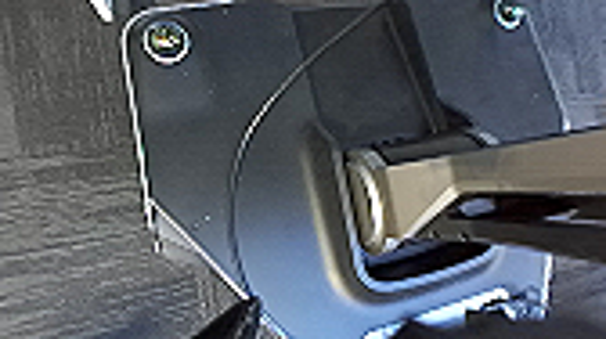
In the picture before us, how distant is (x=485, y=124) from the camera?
1.656 feet

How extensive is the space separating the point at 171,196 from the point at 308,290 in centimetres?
20.0

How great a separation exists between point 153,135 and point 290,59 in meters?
0.209

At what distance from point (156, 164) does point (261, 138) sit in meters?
0.130

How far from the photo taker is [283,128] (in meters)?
0.429

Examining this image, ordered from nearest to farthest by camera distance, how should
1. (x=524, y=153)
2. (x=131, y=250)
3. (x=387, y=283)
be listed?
(x=524, y=153) → (x=387, y=283) → (x=131, y=250)

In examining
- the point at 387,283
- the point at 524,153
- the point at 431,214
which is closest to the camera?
the point at 524,153

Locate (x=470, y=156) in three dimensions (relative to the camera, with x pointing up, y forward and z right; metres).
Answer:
(0.016, 0.239, 0.127)

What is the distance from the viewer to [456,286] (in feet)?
1.445

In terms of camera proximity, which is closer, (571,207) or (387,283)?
(571,207)

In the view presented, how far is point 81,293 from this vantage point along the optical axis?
623 mm

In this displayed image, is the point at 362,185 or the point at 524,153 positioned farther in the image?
the point at 362,185

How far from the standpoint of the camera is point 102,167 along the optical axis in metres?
0.639

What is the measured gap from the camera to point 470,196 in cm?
25.5

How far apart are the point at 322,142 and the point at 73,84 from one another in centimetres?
53.6

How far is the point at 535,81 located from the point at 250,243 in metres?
0.541

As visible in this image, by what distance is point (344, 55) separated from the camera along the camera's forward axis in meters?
0.514

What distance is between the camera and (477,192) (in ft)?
0.800

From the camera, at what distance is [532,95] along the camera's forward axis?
0.537 m

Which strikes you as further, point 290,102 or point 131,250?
point 131,250

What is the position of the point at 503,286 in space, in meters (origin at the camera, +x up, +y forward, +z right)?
(-0.155, 0.460, 0.292)

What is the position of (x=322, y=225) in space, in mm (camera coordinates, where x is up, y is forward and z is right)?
(-59, 405, 30)

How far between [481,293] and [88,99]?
2.510 feet
